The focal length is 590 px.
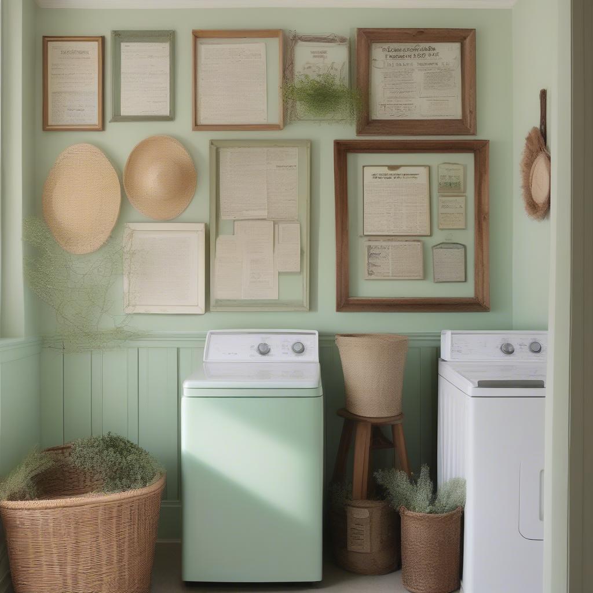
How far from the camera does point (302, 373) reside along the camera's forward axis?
2387 mm

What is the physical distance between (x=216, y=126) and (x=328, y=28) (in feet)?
2.37

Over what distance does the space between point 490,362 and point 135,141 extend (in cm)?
196

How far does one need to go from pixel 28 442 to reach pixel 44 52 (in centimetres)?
184

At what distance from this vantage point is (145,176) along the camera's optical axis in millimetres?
2811

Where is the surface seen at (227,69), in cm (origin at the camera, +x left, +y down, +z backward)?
(33, -110, -285)

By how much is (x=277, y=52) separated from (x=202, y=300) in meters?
1.25

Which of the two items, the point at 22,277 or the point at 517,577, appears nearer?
the point at 517,577

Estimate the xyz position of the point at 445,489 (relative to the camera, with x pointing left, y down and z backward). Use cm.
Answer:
(-58, 75, -229)

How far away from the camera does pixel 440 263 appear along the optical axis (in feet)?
9.45

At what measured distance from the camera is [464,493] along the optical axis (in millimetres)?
2174

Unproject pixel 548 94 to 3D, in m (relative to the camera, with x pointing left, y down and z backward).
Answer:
(-1.07, -0.85, -2.50)

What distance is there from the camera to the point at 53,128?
2.83m

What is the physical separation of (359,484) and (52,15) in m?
2.63

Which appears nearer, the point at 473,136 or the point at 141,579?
the point at 141,579

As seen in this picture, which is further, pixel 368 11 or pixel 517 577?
pixel 368 11

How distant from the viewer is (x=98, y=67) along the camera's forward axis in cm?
284

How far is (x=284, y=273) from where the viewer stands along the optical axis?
2873mm

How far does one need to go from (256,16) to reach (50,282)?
1.61m

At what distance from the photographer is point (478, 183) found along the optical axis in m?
2.87

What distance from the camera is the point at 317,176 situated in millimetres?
2873
